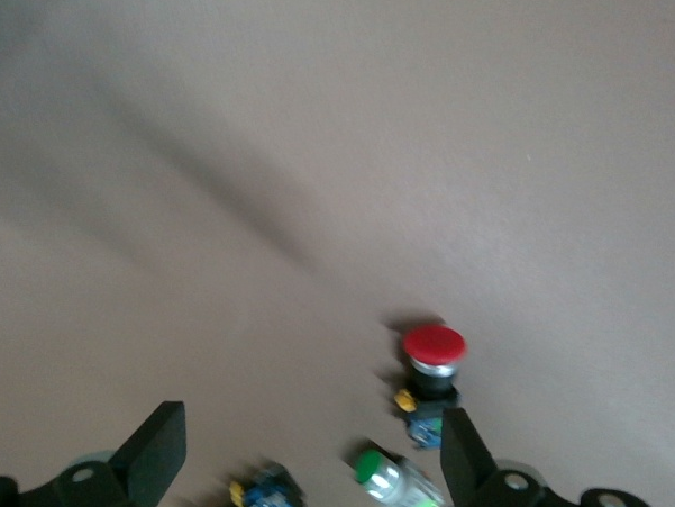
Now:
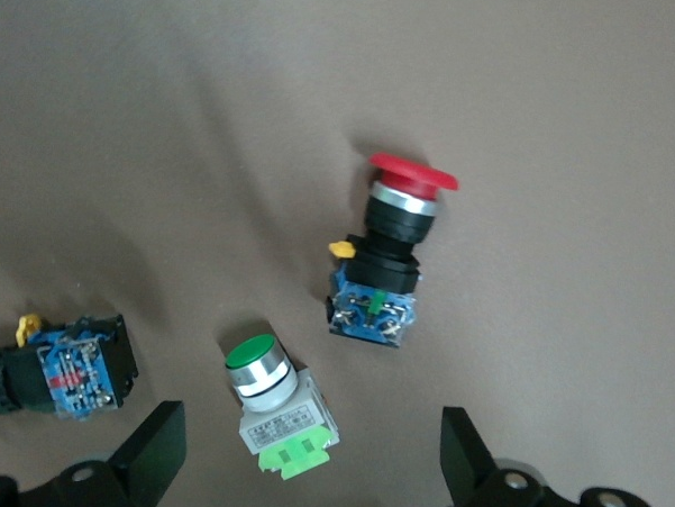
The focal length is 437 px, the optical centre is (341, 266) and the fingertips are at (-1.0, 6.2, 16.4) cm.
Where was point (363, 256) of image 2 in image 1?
[420, 406]
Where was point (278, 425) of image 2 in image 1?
out of view
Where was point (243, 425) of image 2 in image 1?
out of view
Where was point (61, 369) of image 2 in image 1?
out of view
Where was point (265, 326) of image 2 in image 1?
[368, 442]
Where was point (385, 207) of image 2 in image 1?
[425, 376]
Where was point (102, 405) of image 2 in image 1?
out of view
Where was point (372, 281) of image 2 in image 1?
[430, 415]
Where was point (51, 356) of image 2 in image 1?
out of view
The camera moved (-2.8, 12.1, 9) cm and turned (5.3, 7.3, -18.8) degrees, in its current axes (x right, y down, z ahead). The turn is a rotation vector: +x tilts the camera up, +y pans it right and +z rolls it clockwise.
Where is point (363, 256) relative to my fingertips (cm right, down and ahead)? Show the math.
Same point in image 1: (420, 406)
Lens distortion: small
With the camera's turn undone = (420, 406) rotated by (-5.3, -7.3, 18.8) degrees = (309, 460)
Parallax in y = 460 − 256 = 204 px
Pixels from centre = 460 − 266 = 194 px
Depth = (focal length × move down − pixels from centre × move ahead) / parallax = (437 × 12.1 − 194 × 9) / 204 = (5287.7 − 1746) / 204 = 3541.7 / 204 = 17.4 cm
Right of the camera = (x − centre x) × depth / focal length = (363 − 341) × 17.4 / 437 = 0.9 cm
Down from the camera = (y − centre y) × depth / focal length = (256 − 266) × 17.4 / 437 = -0.4 cm
From the fingertips = (right, down, depth) − fingertips = (0.9, -0.4, 17.4) − (-1.0, 6.2, 16.4) = (1.9, -6.6, 1.0) cm
Between the fingers? no
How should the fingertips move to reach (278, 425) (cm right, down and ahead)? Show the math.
Same point in image 1: out of view, so can't triangulate
Estimated depth ≈ 19.1 cm
Right of the camera = (x − centre x) × depth / focal length = (278 − 341) × 19.1 / 437 = -2.8 cm
Down from the camera = (y − centre y) × depth / focal length = (425 − 266) × 19.1 / 437 = 6.9 cm
From the fingertips = (right, down, depth) − fingertips = (-2.8, 6.9, 19.1) − (-1.0, 6.2, 16.4) = (-1.8, 0.7, 2.7) cm
Between the fingers? no
